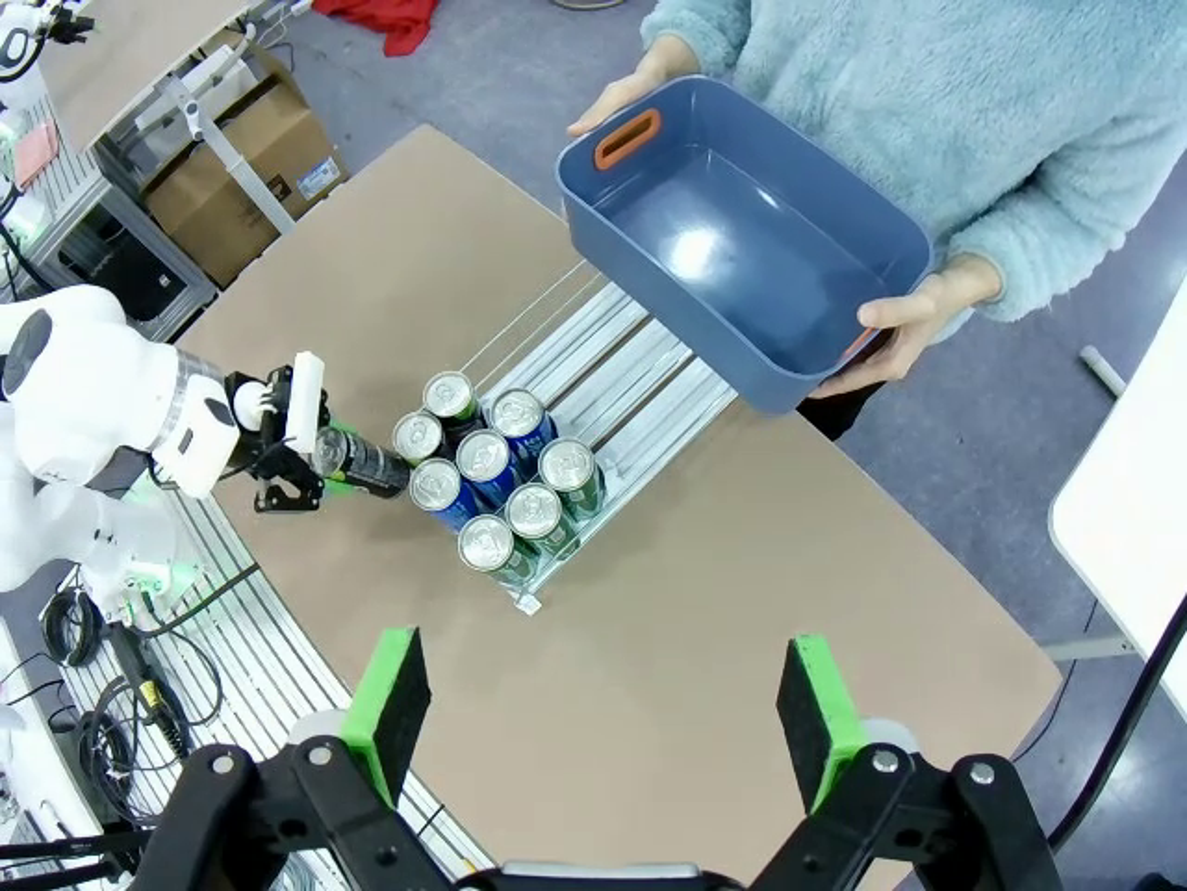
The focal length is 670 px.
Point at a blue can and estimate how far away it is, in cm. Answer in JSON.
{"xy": [438, 490], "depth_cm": 61.7}
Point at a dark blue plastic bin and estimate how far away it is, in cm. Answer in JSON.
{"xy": [711, 212], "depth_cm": 59.9}
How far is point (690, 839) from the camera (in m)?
0.629
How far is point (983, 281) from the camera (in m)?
0.492
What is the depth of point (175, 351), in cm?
44.6
